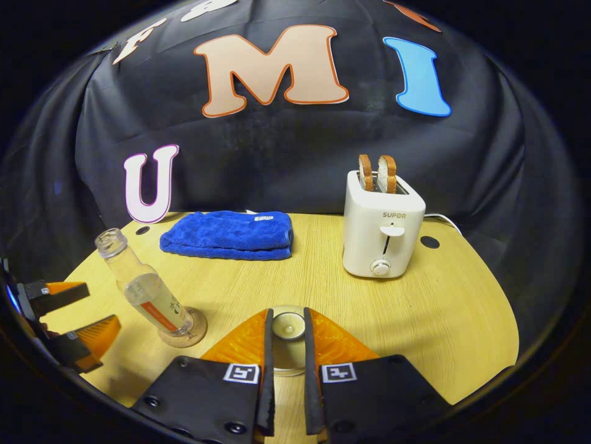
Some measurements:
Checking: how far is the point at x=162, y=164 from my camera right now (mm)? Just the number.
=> 524
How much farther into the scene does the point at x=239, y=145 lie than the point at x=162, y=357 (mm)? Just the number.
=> 331
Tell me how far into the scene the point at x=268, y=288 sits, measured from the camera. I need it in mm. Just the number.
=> 329
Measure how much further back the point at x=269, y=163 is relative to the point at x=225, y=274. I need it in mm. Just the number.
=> 163
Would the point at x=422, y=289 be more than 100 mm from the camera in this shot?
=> Yes
